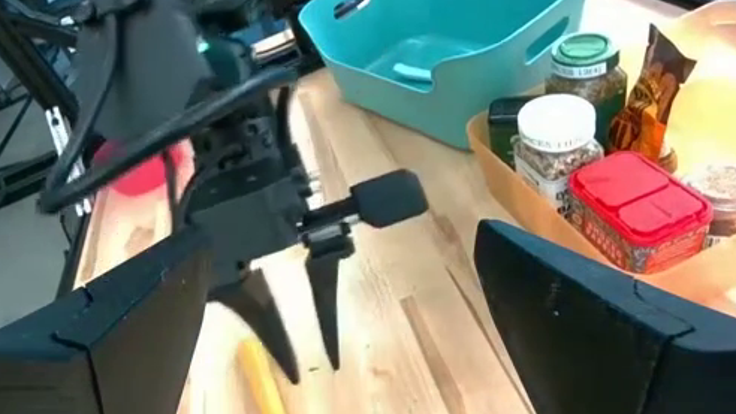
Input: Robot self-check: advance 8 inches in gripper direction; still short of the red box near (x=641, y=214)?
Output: no
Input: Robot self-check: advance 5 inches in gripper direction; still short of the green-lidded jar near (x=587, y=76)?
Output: yes
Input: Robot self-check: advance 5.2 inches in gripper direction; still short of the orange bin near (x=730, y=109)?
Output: yes
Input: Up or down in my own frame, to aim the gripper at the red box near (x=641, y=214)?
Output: down
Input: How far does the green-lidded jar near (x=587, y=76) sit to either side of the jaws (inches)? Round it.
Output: right 7 inches
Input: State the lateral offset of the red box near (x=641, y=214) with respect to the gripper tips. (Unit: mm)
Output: right 173 millimeters
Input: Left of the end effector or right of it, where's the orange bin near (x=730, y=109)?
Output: right
